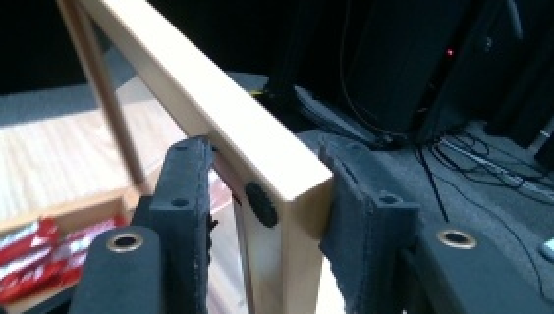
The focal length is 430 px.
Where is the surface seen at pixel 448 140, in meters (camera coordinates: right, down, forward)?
(0.756, -0.077, 1.994)

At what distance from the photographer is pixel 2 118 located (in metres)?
1.30

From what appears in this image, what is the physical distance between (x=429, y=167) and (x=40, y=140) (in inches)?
62.08

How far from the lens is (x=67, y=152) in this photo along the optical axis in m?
0.49

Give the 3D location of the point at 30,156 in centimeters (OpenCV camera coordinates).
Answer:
(-28.7, -0.1, 46.7)

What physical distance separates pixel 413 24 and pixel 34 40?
127.0 centimetres

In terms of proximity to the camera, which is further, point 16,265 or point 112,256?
point 16,265

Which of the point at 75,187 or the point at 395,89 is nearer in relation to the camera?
the point at 75,187

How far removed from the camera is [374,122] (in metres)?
1.76

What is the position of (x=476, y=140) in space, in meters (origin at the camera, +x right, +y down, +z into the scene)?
(0.895, -0.079, 2.047)

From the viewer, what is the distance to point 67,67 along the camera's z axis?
1419 mm

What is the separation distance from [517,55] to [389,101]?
24.96 inches

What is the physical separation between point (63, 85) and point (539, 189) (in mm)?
1895

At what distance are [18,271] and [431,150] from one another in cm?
181.7

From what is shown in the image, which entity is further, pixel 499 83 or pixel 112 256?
pixel 499 83

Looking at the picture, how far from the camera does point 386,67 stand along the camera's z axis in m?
1.63

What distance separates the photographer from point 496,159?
6.373 ft

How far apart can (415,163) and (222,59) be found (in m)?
0.88

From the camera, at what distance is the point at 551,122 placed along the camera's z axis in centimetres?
199.1

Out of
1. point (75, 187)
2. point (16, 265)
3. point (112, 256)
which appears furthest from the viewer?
point (75, 187)

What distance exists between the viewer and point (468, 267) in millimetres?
65

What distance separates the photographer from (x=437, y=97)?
5.480 ft

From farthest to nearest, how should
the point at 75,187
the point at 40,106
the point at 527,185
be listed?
the point at 527,185
the point at 40,106
the point at 75,187
